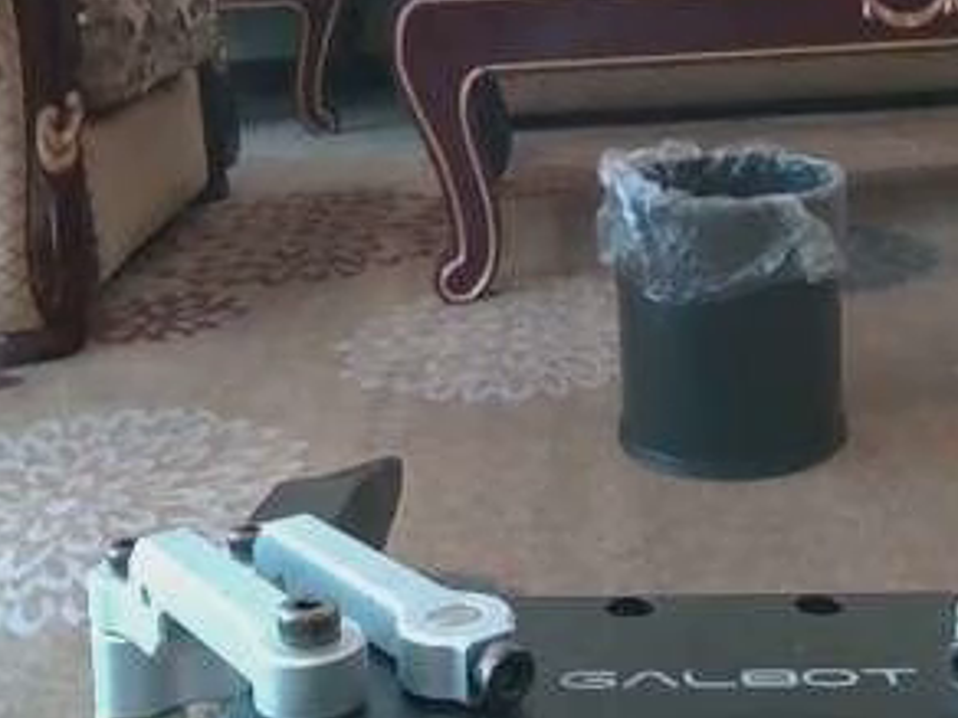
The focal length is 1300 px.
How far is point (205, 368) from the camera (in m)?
1.551
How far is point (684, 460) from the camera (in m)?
1.198
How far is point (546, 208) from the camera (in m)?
2.233
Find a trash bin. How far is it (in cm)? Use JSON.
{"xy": [723, 237], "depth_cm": 113.1}
